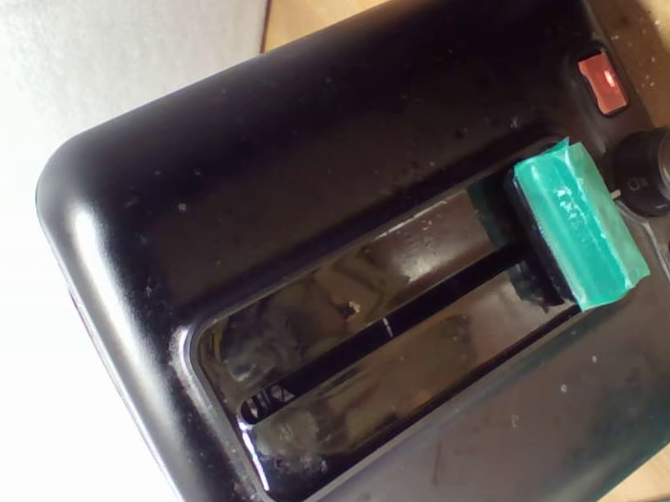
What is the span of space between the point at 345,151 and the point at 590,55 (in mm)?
96

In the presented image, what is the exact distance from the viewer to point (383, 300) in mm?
193

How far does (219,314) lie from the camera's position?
178 millimetres

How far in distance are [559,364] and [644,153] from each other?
72 millimetres

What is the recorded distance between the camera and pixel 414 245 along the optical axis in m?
0.197

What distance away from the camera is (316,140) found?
7.60 inches

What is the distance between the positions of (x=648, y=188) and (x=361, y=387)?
0.111 meters

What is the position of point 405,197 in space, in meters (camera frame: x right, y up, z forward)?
(0.021, 0.016, 0.196)

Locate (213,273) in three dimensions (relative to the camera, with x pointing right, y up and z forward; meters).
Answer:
(-0.033, -0.006, 0.180)

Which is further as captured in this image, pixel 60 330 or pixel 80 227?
pixel 60 330

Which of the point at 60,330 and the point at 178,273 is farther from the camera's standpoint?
the point at 60,330

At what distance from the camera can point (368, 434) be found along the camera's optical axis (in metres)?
0.186

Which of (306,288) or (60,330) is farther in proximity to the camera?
(60,330)

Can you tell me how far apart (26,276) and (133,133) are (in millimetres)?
389

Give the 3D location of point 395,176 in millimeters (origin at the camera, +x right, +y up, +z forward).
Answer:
(18, 22, 197)

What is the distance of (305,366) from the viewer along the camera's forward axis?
185 millimetres

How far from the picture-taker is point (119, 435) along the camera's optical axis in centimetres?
48.2

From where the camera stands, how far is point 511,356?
200 millimetres

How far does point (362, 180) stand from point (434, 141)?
0.027 metres

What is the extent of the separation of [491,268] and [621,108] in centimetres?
7.5

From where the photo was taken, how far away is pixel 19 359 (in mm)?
495
